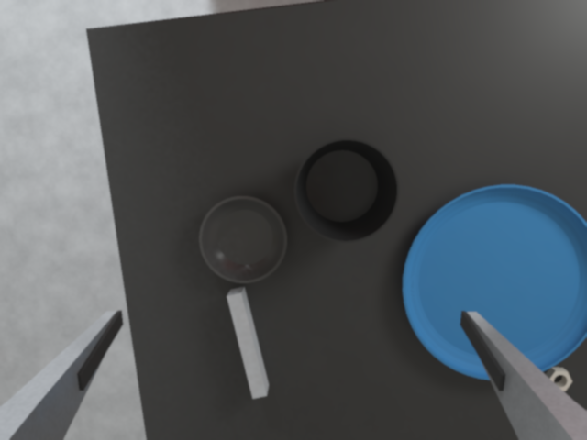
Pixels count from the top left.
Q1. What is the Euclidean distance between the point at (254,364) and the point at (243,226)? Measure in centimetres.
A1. 12.8 centimeters

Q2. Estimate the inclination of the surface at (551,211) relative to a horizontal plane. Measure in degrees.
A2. 26°

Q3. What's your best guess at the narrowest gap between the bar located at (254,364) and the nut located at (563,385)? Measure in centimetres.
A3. 26.5 centimeters

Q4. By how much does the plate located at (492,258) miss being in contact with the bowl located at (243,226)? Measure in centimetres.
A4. 10.9 centimeters

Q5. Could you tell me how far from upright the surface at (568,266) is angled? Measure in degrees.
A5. 90°

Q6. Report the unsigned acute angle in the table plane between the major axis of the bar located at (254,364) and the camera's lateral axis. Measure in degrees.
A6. 77°

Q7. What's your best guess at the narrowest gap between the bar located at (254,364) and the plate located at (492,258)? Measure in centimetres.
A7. 14.3 centimeters

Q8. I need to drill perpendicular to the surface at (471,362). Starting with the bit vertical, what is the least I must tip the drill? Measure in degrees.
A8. 28°

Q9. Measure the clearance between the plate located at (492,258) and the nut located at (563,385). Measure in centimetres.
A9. 1.0 centimeters

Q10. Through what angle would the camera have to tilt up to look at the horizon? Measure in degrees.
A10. 83°

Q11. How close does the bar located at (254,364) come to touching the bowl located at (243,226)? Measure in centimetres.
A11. 0.8 centimeters

